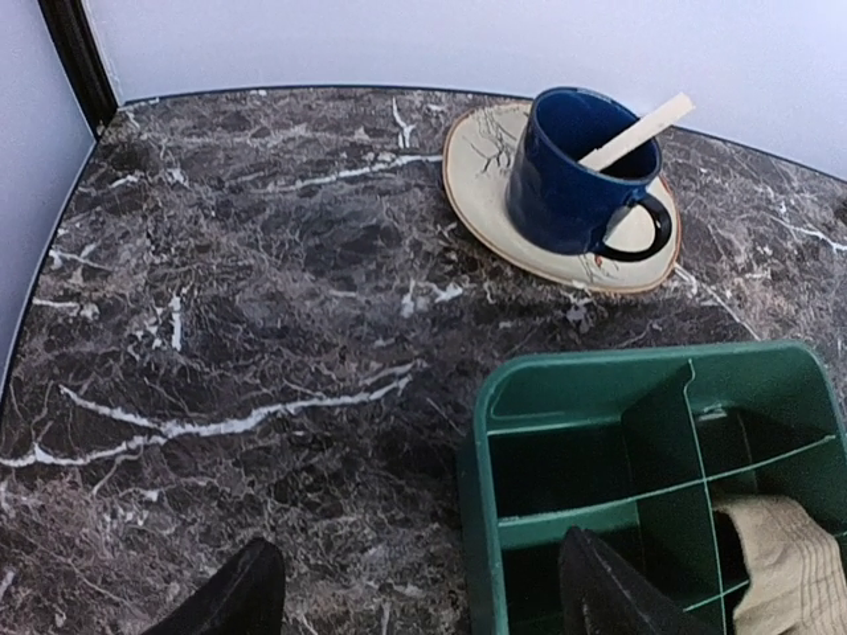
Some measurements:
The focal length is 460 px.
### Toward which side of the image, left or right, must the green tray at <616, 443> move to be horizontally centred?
left

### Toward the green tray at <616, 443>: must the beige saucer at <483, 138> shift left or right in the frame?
right

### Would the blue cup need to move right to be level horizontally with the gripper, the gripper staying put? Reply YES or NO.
NO

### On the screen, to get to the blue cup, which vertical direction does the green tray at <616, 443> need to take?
up

